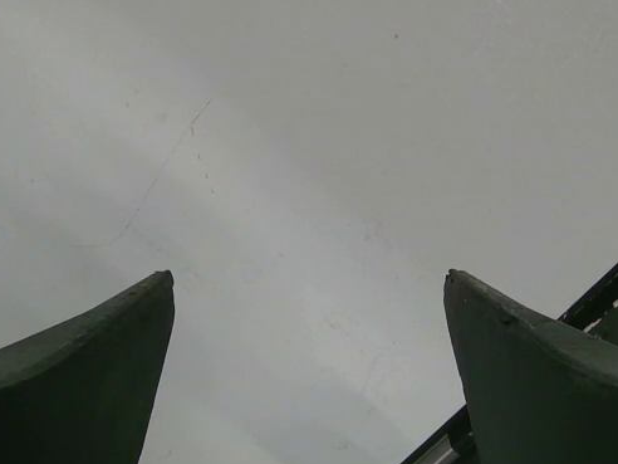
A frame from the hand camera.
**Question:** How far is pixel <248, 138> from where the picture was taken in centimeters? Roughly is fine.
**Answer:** 37 centimeters

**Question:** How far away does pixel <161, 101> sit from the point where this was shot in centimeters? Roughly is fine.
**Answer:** 36 centimeters

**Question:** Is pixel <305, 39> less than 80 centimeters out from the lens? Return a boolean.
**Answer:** True

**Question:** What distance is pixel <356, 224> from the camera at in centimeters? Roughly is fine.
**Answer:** 37 centimeters

